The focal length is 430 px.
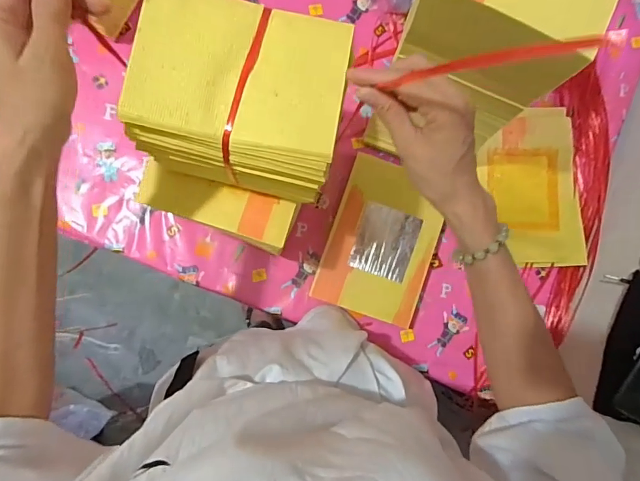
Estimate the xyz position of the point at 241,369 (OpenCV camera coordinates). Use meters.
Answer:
(-0.084, 0.140, 0.477)

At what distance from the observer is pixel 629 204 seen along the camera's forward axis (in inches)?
24.57

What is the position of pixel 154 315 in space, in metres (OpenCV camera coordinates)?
(-0.500, 0.227, 1.349)

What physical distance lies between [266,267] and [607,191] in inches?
21.89

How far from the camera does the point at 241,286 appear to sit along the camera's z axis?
0.652m

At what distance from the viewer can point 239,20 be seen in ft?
1.126

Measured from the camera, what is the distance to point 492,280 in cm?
34.2

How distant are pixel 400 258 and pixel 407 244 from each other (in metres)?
0.023

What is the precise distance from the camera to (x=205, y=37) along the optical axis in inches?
13.26

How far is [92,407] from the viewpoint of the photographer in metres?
0.933

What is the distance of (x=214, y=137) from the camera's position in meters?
0.340

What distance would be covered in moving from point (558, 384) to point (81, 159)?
648mm

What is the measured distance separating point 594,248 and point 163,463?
669mm

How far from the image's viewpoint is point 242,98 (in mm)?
339

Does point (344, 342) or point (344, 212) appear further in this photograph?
point (344, 212)

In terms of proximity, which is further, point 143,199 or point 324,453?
point 143,199

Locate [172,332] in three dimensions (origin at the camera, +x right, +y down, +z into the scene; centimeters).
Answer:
(-44.7, 27.9, 134.7)

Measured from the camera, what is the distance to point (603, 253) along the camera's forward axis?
2.120ft

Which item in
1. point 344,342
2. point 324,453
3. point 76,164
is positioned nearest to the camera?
point 324,453

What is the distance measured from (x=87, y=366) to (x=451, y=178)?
4.377 feet

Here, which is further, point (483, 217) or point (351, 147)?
point (351, 147)

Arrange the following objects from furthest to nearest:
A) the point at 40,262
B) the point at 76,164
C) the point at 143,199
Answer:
the point at 76,164
the point at 143,199
the point at 40,262
